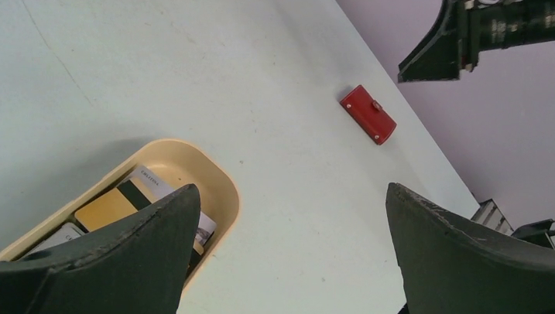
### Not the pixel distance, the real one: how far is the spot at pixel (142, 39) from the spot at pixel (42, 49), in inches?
4.2 inches

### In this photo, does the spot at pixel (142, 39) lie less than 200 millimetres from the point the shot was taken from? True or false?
false

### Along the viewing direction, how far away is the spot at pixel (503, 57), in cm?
66.7 centimetres

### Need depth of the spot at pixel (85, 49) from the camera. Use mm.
353 millimetres

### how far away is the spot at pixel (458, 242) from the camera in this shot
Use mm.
81 millimetres

